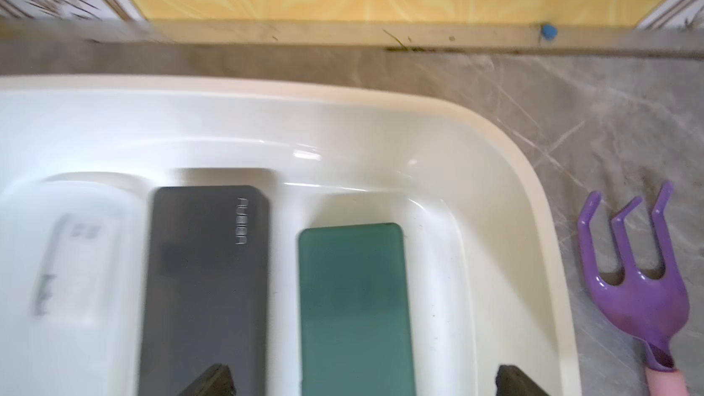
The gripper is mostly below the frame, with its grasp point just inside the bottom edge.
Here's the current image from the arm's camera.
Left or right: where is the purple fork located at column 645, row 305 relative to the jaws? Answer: Right
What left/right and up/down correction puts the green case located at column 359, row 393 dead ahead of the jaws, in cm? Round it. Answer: 0 cm to the right and 7 cm down
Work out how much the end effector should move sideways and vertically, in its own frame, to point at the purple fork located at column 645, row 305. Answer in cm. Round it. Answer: 20 cm to the right and 5 cm down
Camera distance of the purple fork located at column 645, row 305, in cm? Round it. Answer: 20 cm
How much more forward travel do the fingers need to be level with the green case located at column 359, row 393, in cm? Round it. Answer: 5 cm
